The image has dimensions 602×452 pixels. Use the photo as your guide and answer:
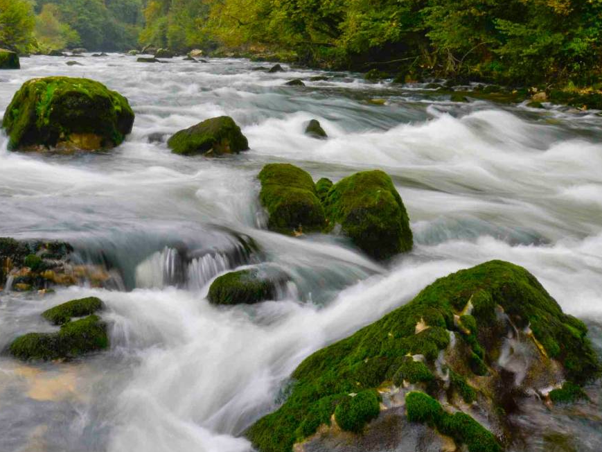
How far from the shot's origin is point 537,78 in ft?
67.0

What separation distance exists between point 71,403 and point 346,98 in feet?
52.6

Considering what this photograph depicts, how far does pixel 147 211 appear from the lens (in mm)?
8396

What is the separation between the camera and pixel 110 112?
41.0 feet

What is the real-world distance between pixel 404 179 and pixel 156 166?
404 centimetres

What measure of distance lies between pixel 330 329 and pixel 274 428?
69.7 inches

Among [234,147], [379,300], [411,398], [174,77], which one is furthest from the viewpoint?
[174,77]

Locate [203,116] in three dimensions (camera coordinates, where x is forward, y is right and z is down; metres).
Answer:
(15.80, -2.26, -2.54)

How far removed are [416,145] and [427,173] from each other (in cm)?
214

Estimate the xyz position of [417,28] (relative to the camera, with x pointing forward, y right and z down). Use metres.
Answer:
(22.99, 3.85, -6.58)

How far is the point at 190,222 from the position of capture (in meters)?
7.86

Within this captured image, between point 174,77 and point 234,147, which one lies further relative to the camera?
point 174,77

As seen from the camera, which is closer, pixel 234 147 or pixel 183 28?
pixel 234 147

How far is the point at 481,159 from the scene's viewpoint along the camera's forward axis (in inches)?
525

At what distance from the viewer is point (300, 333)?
5890mm

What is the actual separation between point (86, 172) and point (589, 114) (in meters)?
12.1

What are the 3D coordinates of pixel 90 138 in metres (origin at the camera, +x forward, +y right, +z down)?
(12.24, -3.79, -1.58)

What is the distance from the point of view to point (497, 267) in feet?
16.5

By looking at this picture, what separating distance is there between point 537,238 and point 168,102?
39.8ft

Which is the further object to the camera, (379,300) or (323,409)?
(379,300)

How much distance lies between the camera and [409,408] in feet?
13.0

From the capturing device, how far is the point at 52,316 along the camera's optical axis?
5542 mm

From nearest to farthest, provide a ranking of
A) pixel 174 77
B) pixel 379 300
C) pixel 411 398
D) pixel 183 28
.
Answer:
pixel 411 398 < pixel 379 300 < pixel 174 77 < pixel 183 28
